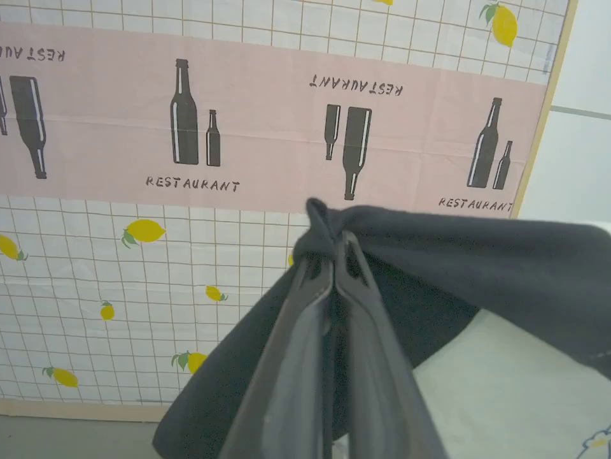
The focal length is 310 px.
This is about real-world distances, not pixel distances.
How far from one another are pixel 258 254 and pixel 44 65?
50.6 centimetres

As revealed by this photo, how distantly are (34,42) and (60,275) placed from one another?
0.448m

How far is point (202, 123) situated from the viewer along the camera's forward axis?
578 millimetres

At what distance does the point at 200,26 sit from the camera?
52.0 centimetres

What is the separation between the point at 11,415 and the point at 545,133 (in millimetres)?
1626

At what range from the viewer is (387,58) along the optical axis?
1.821 ft

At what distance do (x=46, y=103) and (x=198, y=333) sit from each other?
549 mm

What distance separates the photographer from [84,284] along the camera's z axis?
2.257 ft

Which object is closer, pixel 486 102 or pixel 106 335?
pixel 486 102

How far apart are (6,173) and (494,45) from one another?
3.142 ft

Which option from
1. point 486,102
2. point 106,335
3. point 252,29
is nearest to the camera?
point 252,29

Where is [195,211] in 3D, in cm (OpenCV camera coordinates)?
(-22.1, -3.8, 63.9)

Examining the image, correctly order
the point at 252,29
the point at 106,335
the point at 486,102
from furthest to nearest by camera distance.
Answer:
the point at 106,335, the point at 486,102, the point at 252,29

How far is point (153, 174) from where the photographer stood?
0.607m

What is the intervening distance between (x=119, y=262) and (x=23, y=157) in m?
0.259

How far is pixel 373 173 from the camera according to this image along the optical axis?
631mm

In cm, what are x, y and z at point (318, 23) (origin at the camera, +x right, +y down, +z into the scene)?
(2.2, -35.9, 52.8)

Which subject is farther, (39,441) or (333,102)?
(39,441)

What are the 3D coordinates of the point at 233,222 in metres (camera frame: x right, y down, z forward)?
(-0.149, -0.015, 0.652)

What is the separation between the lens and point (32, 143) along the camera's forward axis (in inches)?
22.56

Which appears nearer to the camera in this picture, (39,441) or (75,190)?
(75,190)

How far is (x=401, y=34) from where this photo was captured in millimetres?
541

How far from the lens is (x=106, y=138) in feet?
1.896
